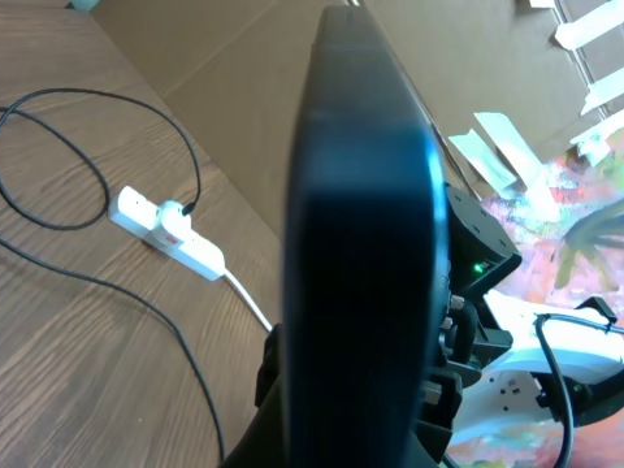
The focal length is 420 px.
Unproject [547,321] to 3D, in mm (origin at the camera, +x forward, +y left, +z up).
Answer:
(369, -208, -78)

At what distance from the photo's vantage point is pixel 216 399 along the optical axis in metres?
0.566

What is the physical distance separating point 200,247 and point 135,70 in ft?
1.494

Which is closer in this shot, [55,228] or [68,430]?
[68,430]

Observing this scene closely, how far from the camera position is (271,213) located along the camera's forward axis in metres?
1.011

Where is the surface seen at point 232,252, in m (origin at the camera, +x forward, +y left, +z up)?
(0.813, 0.153, -0.036)

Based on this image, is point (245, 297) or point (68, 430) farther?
point (245, 297)

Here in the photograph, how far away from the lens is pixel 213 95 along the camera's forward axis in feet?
2.963

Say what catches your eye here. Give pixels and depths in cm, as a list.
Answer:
- socket (168, 234): 60.4 cm

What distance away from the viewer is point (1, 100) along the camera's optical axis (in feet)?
1.748

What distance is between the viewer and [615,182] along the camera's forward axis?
3.078ft

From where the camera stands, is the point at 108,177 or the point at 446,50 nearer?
the point at 108,177

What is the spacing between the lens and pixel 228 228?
2.789 feet

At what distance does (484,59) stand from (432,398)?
81.5cm

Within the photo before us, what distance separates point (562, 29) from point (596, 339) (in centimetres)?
68.1

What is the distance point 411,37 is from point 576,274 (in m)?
0.711

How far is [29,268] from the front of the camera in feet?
1.453

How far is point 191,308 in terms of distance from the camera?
0.624m
